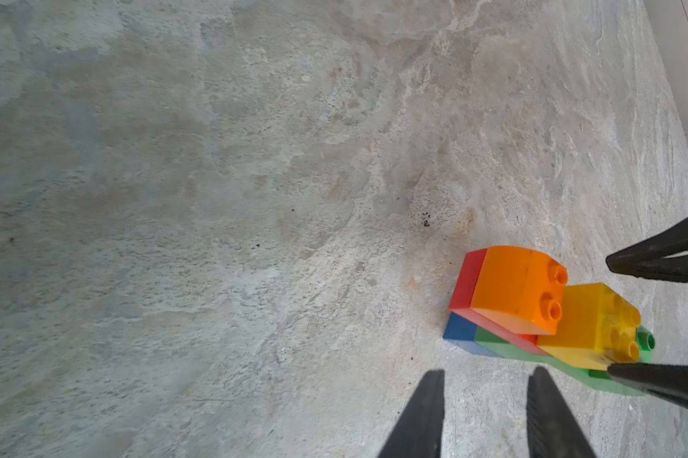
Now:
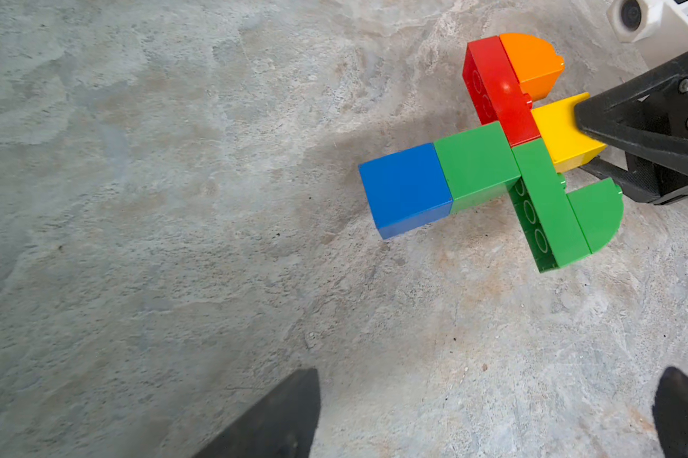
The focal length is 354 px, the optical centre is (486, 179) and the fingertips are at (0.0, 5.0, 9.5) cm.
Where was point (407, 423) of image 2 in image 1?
[362, 434]
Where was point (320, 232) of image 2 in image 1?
[300, 246]
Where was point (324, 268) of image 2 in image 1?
[301, 284]
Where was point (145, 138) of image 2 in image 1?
[117, 121]
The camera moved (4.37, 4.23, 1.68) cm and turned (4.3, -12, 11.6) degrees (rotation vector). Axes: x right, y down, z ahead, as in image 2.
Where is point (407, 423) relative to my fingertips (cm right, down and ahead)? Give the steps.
Match in image 1: (362, 434)
Lens distortion: small
Corrected for the turn = (362, 434) rotated by (-4.3, 12, -11.6) degrees = (492, 480)
Shift in x = 492 - 407 = 85 px
Pixels from centre = 492 - 486 = 6 px
Depth = (focal length * move right - pixels from centre * move ahead) / shift = (354 * 4.37 - 6 * 1.68) / 85 = (1546.98 - 10.08) / 85 = 1536.9 / 85 = 18.1 cm
Right of the camera ≈ -4.0 cm
Down from the camera ≈ 11.6 cm
Offset = (right, down, depth) - fingertips = (-4.0, 11.6, 18.1) - (0.0, 5.0, 9.5) = (-4.0, 6.6, 8.6) cm
Would the fingertips close on that exact spot? no
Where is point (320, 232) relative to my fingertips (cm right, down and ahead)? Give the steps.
Match in image 1: (300, 246)
Lens distortion: small
Corrected for the turn = (300, 246) rotated by (-4.3, 12, -11.6) degrees = (402, 295)
Shift in x = 402 - 320 = 82 px
Pixels from centre = 402 - 486 = -84 px
Depth = (focal length * move right - pixels from centre * move ahead) / shift = (354 * 4.37 - (-84) * 1.68) / 82 = (1546.98 - (-141.12)) / 82 = 1688.1 / 82 = 20.6 cm
Right of the camera ≈ -9.6 cm
Down from the camera ≈ 2.8 cm
Offset = (right, down, depth) - fingertips = (-9.6, 2.8, 20.6) - (0.0, 5.0, 9.5) = (-9.6, -2.2, 11.1) cm
Would the fingertips close on that exact spot? no
